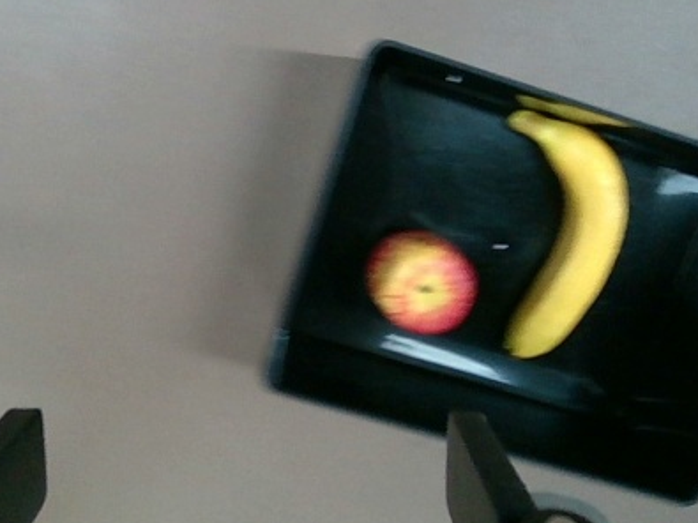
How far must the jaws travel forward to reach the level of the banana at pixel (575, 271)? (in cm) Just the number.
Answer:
34.1
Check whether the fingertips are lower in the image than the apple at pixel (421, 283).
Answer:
Yes.
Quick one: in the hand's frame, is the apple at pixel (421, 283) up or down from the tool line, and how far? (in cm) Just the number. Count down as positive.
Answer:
3.1
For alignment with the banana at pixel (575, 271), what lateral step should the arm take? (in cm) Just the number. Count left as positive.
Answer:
-22.2
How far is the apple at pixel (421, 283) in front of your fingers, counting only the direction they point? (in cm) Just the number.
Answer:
31.3
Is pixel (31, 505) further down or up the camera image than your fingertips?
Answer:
Down.
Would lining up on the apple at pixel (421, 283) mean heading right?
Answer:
Yes.
